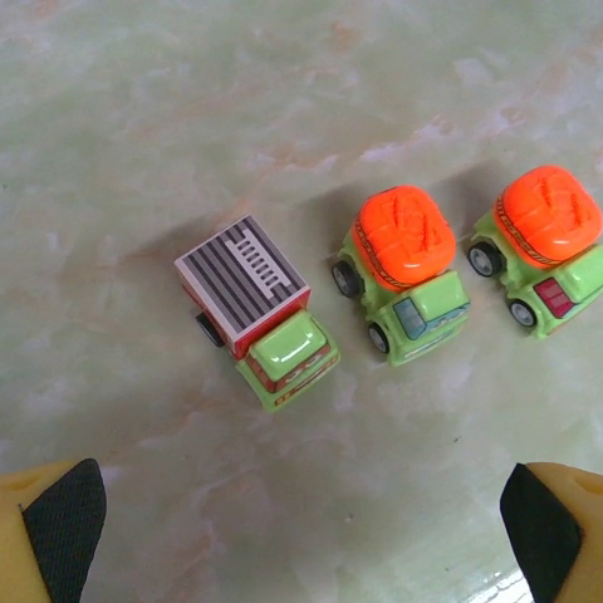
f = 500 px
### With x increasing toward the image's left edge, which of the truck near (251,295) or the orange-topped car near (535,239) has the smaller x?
the orange-topped car

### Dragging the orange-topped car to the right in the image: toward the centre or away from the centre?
away from the centre

